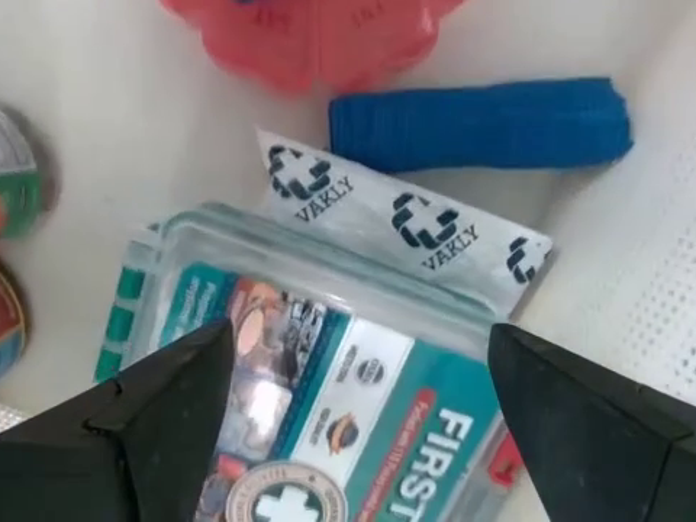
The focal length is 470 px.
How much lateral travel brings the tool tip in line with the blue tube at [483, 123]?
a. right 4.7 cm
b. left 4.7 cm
a.
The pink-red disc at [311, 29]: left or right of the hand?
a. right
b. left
b.
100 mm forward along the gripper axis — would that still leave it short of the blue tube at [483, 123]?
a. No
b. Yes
a.
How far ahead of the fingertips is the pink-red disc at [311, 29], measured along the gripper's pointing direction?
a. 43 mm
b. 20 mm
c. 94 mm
c.
